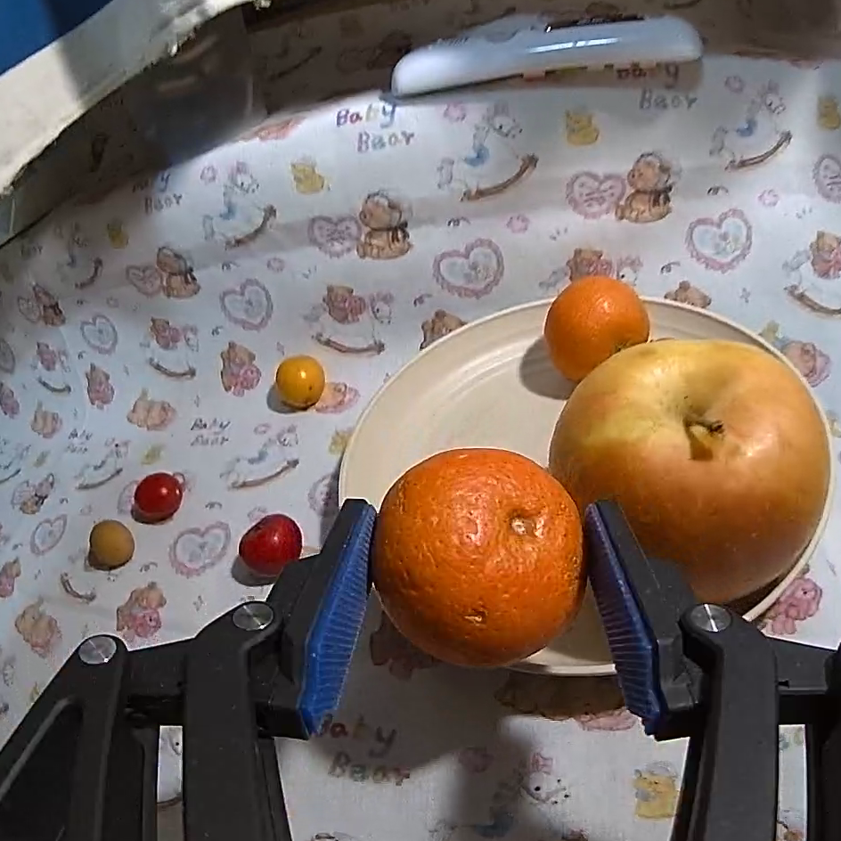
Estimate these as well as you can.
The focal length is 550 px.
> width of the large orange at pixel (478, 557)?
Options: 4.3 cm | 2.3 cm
4.3 cm
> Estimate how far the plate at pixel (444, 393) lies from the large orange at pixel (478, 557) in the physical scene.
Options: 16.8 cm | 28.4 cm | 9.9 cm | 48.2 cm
16.8 cm
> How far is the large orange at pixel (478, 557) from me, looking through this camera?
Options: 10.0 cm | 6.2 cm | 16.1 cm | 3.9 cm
10.0 cm
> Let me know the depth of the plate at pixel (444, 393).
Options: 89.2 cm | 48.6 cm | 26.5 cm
26.5 cm
